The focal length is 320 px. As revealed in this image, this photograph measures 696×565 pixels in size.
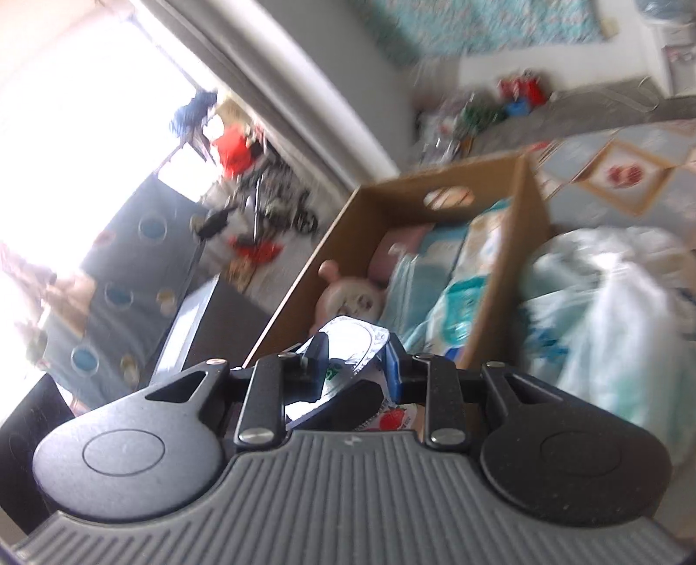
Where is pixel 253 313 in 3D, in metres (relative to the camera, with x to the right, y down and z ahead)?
(-0.452, 0.220, 1.437)

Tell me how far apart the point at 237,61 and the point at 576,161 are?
58.98 inches

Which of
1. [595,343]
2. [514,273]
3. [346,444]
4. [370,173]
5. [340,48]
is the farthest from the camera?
[370,173]

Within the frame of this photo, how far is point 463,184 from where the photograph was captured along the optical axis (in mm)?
423

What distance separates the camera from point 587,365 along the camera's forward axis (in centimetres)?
17.3

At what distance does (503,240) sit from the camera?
269mm

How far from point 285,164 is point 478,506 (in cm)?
195.9

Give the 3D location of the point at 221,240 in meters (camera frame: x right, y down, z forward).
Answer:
(-0.983, -0.182, 2.322)

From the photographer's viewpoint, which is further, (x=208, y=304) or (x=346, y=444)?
(x=208, y=304)

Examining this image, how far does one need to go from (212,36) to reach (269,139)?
0.664 m

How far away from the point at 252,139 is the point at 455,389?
7.418 ft

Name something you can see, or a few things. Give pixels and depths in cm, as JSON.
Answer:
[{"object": "foil lid", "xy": [352, 343], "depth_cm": 13.6}]

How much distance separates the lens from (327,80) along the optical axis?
52.57 inches

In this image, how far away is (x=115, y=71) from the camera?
189.4 cm

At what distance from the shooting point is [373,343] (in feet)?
0.424

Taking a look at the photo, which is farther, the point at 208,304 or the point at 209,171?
the point at 209,171

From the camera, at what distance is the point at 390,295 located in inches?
16.60

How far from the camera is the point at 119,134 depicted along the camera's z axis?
6.579 feet
